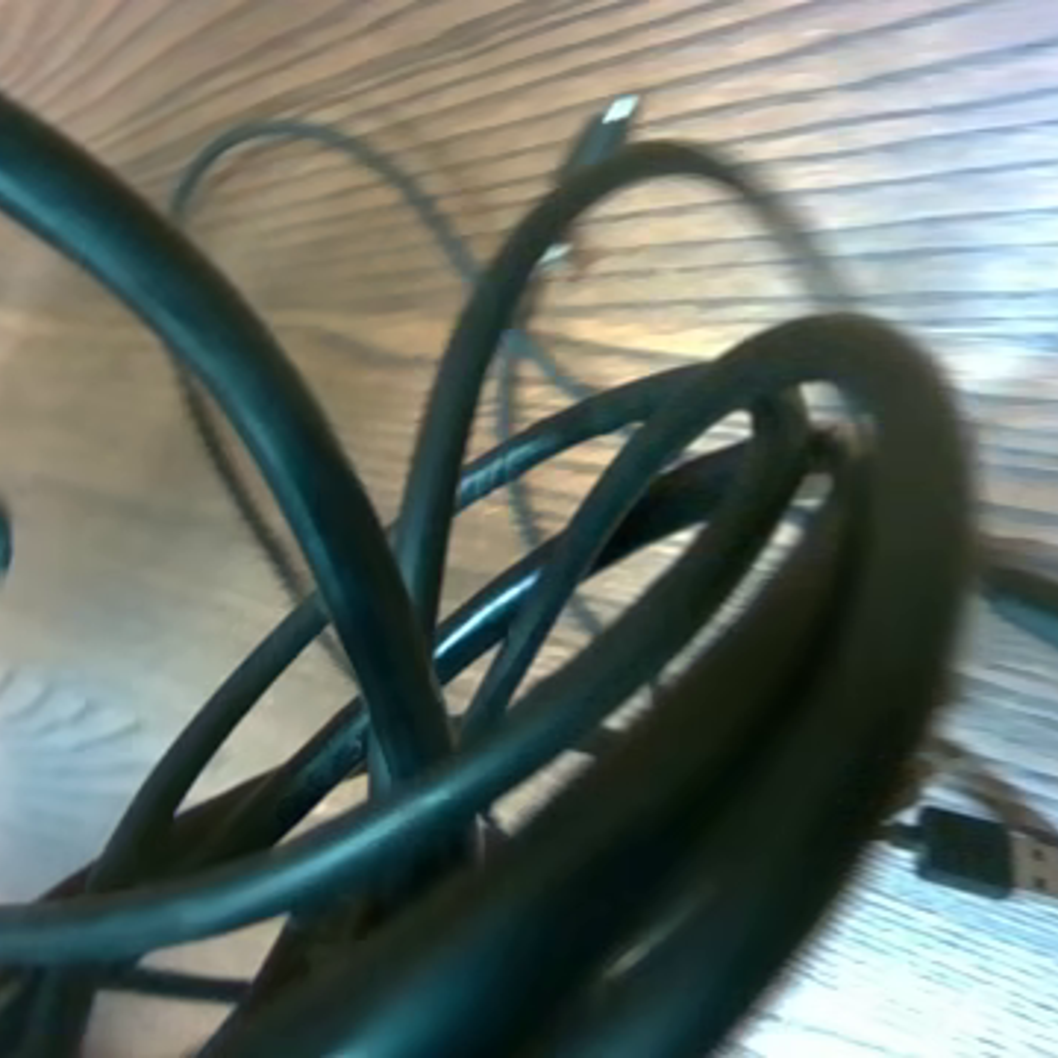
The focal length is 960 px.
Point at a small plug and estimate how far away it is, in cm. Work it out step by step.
Pixel: (994, 862)
Edge pixels: (971, 891), (989, 819)
Size in pixels = √((989 − 971)² + (891 − 819)²) = 74 px
True size ≈ 1.6 cm
Distance = focal length × true size / size in pixels = 960 × 1.6 / 74 = 20.8 cm
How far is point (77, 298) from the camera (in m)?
0.378
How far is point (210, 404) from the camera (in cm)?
34.0
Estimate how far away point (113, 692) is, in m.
0.393
